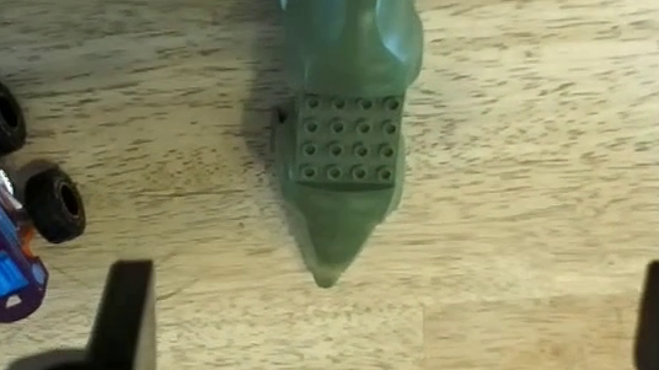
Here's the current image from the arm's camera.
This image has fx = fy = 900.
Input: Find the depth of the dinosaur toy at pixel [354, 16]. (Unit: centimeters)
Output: The camera is 25.6 centimeters from the dinosaur toy at pixel [354, 16].
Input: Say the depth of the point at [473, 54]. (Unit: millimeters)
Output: Estimated at 324 millimeters.
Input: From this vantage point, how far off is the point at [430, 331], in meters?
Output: About 0.385 meters.
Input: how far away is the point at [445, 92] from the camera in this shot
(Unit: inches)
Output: Close to 13.0 inches.
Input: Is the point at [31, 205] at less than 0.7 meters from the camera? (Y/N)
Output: Y
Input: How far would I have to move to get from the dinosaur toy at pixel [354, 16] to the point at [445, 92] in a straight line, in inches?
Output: roughly 3.3 inches
